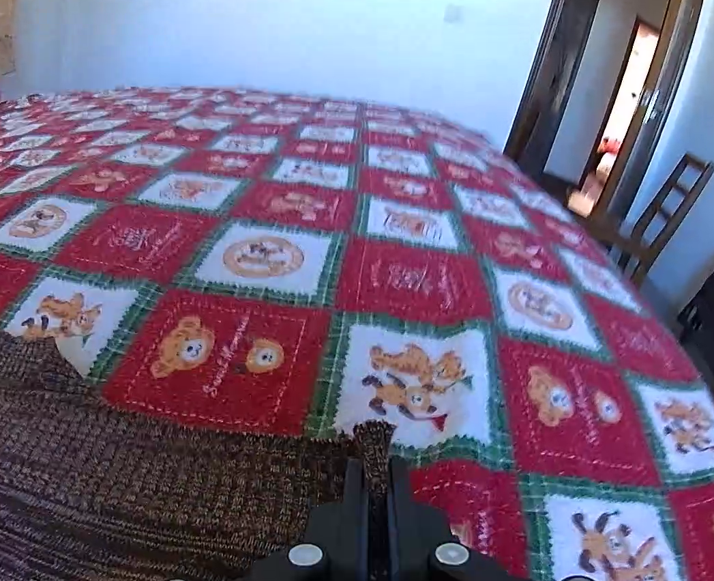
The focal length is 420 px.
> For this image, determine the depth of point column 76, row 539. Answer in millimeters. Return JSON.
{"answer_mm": 95}
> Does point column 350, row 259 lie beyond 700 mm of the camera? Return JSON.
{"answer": false}
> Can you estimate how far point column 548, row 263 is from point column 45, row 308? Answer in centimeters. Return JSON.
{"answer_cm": 38.5}
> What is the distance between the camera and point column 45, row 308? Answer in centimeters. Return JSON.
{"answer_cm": 19.4}
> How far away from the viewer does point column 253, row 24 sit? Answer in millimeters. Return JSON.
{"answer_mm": 1693}
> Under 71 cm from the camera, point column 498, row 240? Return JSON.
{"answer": true}
